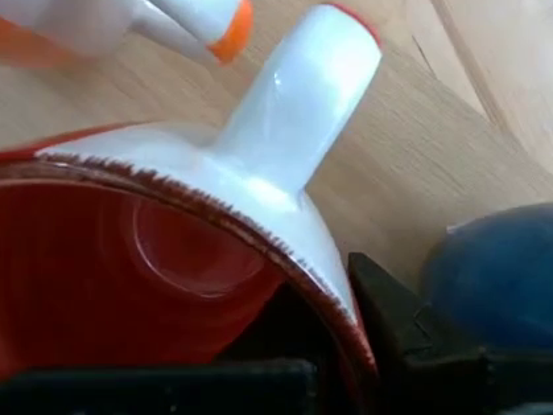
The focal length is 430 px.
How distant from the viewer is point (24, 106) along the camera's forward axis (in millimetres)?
162

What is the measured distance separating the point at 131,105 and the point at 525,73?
19.0 cm

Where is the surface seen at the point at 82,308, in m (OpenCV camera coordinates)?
(-0.056, 0.029, 0.125)

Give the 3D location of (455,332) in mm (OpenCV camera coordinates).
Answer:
(29, 20, 67)

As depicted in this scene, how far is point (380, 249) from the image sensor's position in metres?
0.172

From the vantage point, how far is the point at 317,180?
169mm

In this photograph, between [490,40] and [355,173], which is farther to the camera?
[490,40]

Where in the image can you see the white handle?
[298,87]

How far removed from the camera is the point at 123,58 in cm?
16.1

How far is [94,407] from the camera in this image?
36 mm

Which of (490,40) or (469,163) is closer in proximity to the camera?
(469,163)

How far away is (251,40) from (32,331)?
0.120m

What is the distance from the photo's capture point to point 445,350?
6.1cm

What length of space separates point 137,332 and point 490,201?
141 mm

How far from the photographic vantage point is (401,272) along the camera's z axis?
6.84 inches

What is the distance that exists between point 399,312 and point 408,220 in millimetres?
104

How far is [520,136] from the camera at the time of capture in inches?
8.38

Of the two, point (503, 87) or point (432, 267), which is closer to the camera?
point (432, 267)
